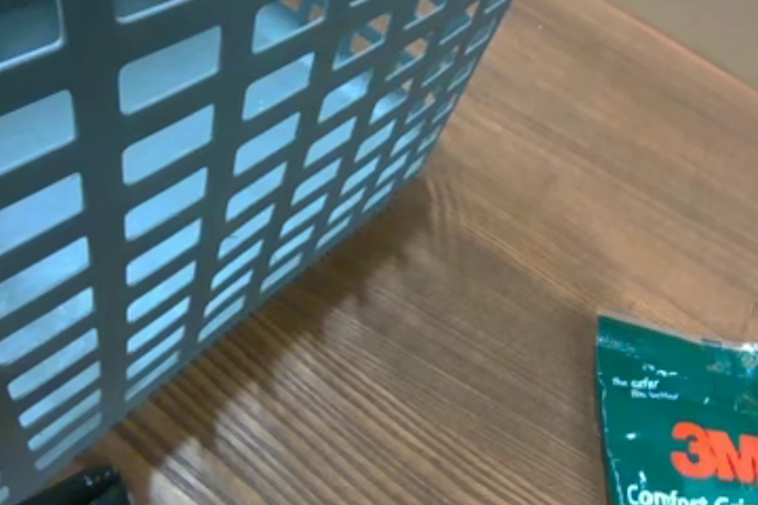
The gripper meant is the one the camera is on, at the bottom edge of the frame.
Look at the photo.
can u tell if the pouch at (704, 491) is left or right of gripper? right
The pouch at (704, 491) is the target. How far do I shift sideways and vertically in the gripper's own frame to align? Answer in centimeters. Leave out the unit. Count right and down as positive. [12.2, 18.9]
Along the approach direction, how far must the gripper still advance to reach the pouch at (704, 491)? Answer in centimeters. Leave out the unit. 19.2
